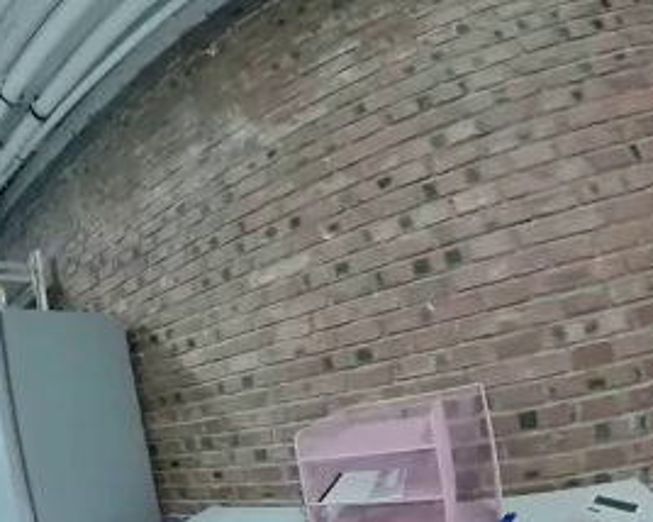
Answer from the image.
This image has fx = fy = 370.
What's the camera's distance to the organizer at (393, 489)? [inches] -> 21.2 in
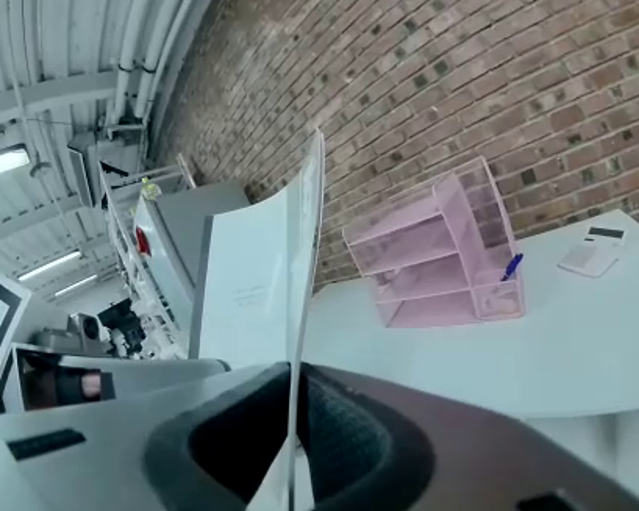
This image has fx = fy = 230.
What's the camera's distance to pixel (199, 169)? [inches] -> 61.0 in
